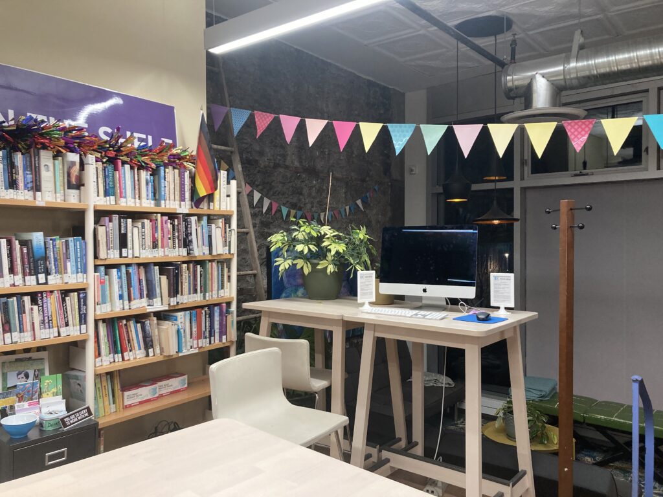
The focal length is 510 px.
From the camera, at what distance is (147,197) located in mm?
2861

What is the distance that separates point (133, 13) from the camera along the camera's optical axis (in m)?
3.08

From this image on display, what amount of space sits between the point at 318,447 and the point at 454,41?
346 centimetres

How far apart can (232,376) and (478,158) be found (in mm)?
4231

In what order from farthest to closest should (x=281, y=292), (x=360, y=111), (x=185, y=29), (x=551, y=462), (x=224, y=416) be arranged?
(x=360, y=111), (x=281, y=292), (x=185, y=29), (x=551, y=462), (x=224, y=416)

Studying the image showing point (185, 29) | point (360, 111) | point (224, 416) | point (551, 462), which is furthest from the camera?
point (360, 111)

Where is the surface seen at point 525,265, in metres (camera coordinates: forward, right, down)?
(5.32, 2.01, 0.18)

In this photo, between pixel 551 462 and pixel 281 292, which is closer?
pixel 551 462

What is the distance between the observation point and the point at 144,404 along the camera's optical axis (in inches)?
114

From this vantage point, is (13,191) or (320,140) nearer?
(13,191)

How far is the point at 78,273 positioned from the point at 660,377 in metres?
4.71

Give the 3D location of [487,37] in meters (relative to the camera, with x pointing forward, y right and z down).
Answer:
(4.31, 1.31, -1.77)

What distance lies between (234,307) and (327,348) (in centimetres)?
128

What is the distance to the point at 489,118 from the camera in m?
5.42

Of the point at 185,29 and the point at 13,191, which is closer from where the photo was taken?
the point at 13,191

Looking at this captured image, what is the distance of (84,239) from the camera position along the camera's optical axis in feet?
8.78

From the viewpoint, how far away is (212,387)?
2066mm

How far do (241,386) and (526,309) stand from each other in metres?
3.94

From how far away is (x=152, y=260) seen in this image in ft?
9.34

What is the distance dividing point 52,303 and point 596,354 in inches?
181

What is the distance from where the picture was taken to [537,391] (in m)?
4.39

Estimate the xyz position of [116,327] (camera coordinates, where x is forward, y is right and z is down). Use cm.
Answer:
(274, -115, 42)

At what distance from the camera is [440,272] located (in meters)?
2.74
